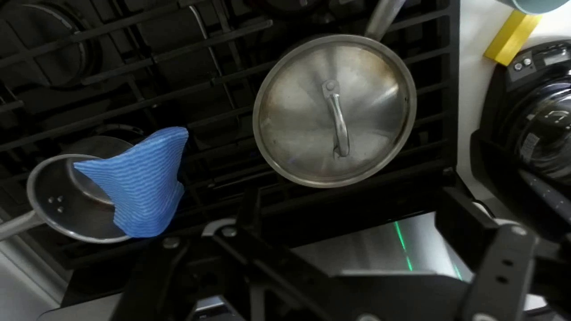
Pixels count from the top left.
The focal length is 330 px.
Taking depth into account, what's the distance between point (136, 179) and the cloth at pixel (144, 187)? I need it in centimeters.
1.5 cm
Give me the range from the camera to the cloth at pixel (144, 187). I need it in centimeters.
42.7 cm
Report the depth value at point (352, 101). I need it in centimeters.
36.4 cm
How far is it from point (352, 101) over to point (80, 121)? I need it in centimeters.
39.5 cm
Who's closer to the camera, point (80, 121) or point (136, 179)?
point (136, 179)
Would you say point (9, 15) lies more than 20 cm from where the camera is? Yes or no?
yes
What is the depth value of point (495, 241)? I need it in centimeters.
10.8 cm
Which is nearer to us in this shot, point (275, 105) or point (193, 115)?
point (275, 105)
